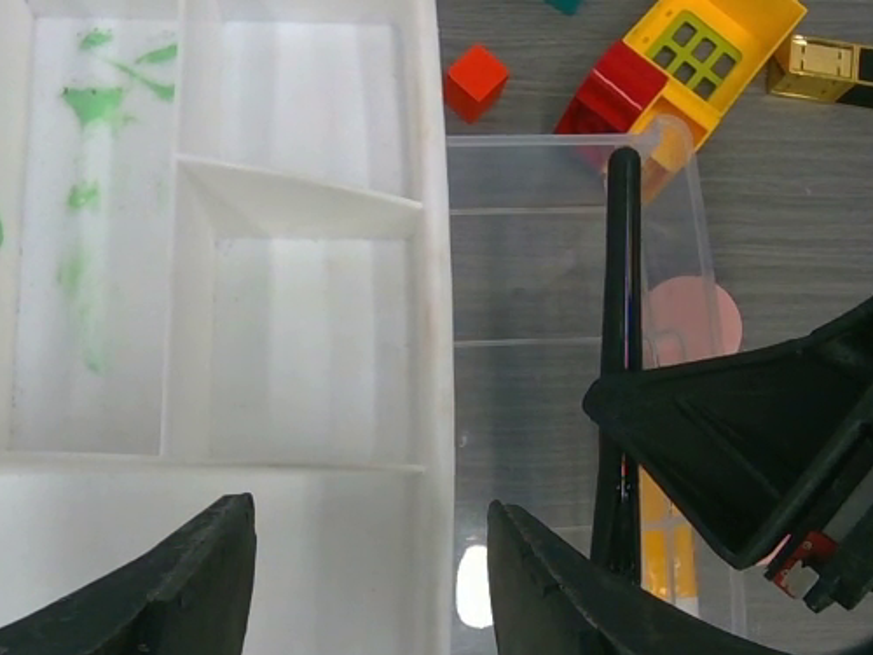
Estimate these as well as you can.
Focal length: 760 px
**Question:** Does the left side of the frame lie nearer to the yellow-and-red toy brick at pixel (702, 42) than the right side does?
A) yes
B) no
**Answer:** B

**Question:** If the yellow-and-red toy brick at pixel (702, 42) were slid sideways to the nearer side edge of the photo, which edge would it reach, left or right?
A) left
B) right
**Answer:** B

